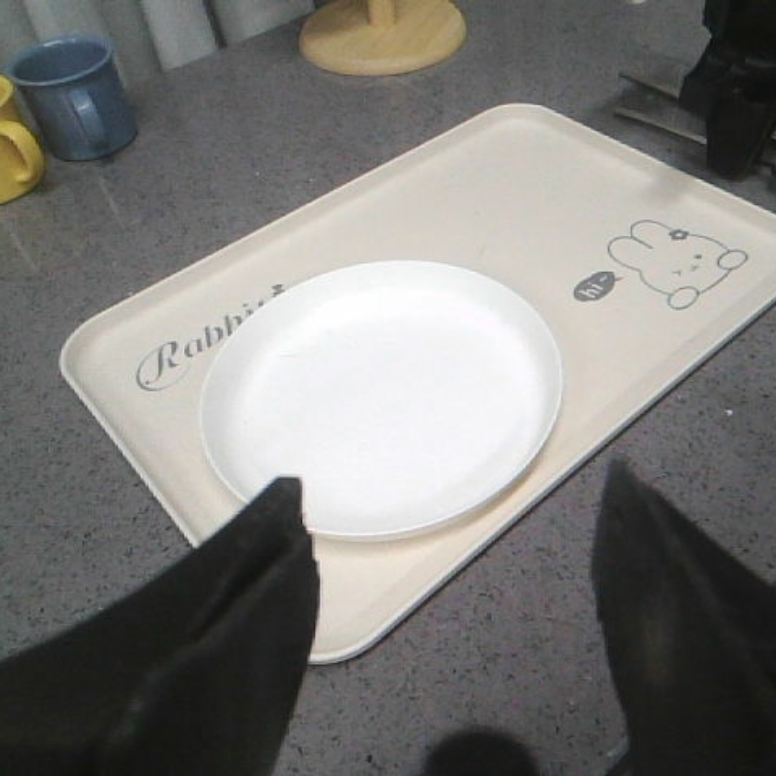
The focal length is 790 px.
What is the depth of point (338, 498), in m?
0.37
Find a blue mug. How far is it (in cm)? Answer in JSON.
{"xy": [67, 76], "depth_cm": 60.4}
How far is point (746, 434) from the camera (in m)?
0.39
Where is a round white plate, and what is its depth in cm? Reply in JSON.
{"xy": [390, 383], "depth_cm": 42.0}
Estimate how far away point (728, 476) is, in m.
0.37
